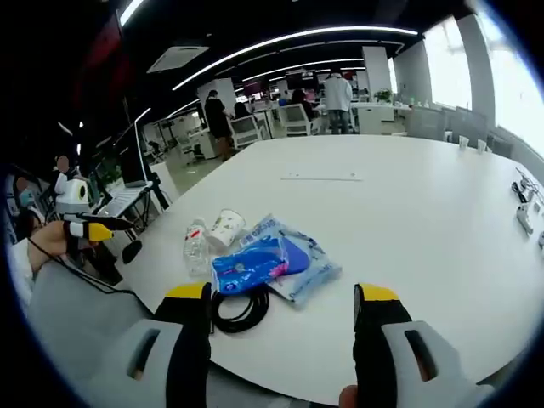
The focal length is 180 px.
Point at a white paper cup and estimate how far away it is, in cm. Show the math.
Position in the image: (229, 224)
Edges: (212, 246), (237, 213)
Size in pixels = √((237 − 212)² + (246 − 213)²) = 41 px
Actual size ≈ 9.7 cm
Depth = focal length × actual size / size in pixels = 180 × 9.7 / 41 = 42.6 cm
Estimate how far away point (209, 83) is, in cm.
458.7
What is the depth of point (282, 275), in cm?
30.0
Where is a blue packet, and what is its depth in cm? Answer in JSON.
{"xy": [244, 269], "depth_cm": 30.2}
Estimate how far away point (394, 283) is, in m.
0.239
